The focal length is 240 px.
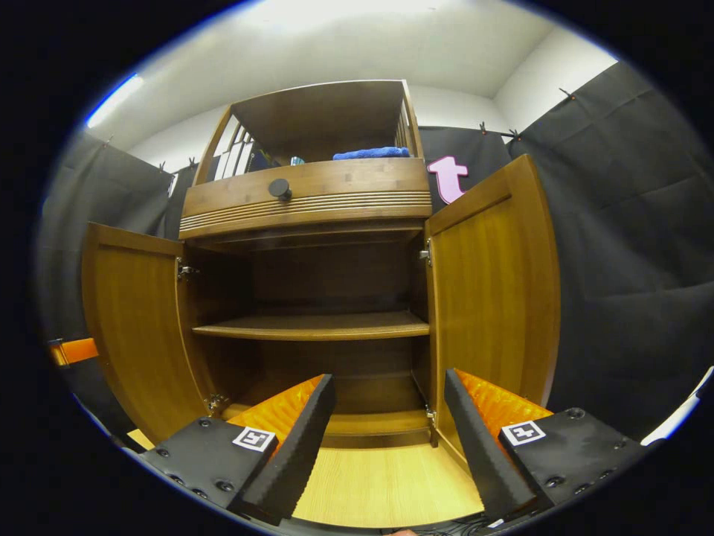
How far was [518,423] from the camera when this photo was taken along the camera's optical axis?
0.190 feet

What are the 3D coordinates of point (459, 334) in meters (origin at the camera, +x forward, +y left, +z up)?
(0.326, -0.155, -0.116)

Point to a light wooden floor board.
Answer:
(382,484)

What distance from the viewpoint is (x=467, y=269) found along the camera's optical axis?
0.968 feet

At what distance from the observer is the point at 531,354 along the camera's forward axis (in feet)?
0.520

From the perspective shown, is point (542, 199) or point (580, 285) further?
point (580, 285)

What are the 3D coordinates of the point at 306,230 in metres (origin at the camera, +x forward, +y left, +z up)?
(0.450, 0.100, 0.083)

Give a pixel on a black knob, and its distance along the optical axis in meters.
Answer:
[279,188], 0.388 meters

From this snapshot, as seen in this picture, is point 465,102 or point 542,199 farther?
point 465,102

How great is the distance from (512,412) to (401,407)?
630 millimetres

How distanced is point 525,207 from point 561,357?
3.459 ft

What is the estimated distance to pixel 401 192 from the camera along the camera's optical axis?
433 millimetres

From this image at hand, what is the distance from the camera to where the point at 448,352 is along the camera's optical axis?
1.209 ft

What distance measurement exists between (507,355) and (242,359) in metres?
0.742

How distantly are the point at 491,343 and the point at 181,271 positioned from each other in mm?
592

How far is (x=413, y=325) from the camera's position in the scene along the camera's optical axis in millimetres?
489

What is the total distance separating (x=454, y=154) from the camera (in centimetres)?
100.4

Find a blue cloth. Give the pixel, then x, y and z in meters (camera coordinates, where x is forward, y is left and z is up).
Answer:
(371, 153), at (0.478, -0.026, 0.292)

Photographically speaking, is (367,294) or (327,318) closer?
(327,318)

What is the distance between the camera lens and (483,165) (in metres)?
0.986
